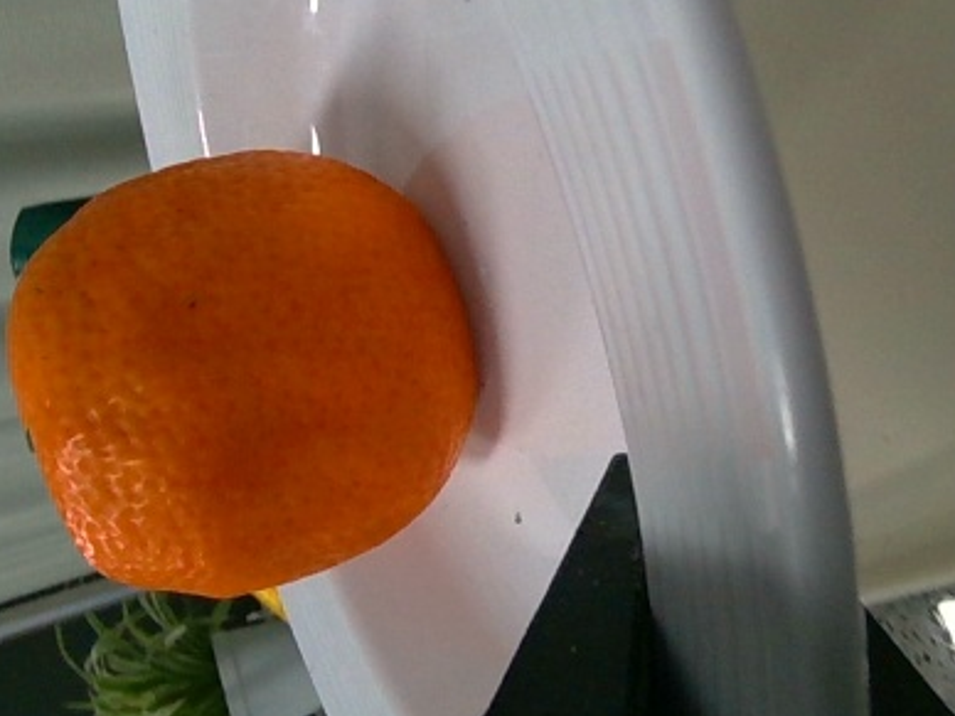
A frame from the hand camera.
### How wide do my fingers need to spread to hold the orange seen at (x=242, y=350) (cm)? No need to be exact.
6 centimeters

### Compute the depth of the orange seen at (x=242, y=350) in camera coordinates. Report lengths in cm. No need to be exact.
13 centimeters

